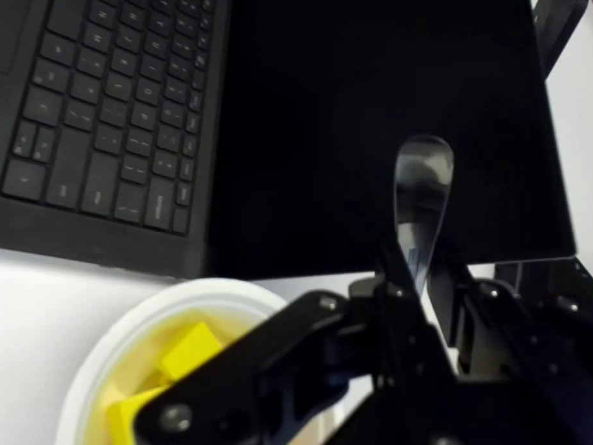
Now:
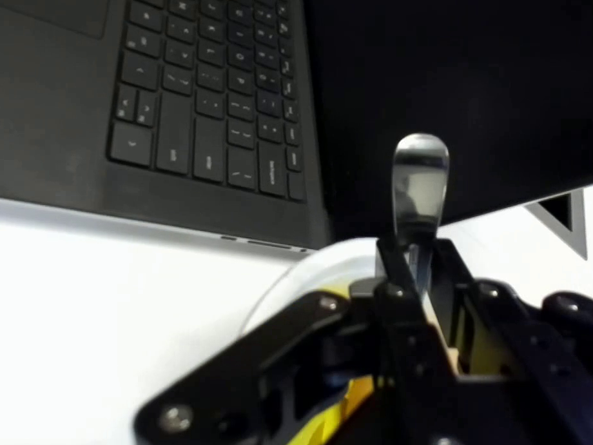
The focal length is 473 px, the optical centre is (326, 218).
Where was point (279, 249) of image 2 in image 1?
[152, 277]
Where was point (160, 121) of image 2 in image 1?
[56, 157]
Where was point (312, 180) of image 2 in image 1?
[198, 214]
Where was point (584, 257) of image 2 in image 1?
hidden
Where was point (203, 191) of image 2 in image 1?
[87, 224]
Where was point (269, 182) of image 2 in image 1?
[154, 217]
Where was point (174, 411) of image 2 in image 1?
on the gripper
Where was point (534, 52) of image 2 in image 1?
[392, 144]
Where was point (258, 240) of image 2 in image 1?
[134, 270]
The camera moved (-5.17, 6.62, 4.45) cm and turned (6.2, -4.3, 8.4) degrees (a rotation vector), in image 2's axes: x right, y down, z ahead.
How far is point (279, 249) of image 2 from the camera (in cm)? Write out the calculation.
Same point in image 1: (152, 277)
Lens distortion: small
With the camera's turn undone = (152, 277) rotated by (-6.2, 4.3, -8.4) degrees = (202, 350)
Parallax in y = 350 - 249 = 101 px
Pixels from centre = 350 - 218 = 132 px
Depth = (focal length * move down - pixels from centre * move ahead) / parallax = (473 * 6.62 - 132 * 4.45) / 101 = (3131.26 - 587.4) / 101 = 2543.86 / 101 = 25.2 cm
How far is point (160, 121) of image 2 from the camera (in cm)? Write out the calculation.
Same point in image 1: (56, 157)
Lens distortion: small
With the camera's turn undone = (56, 157) rotated by (-6.2, 4.3, -8.4) degrees = (100, 245)
Parallax in y = 245 - 121 = 124 px
Pixels from centre = 245 - 218 = 27 px
Depth = (focal length * move down - pixels from centre * move ahead) / parallax = (473 * 6.62 - 27 * 4.45) / 124 = (3131.26 - 120.15) / 124 = 3011.11 / 124 = 24.3 cm
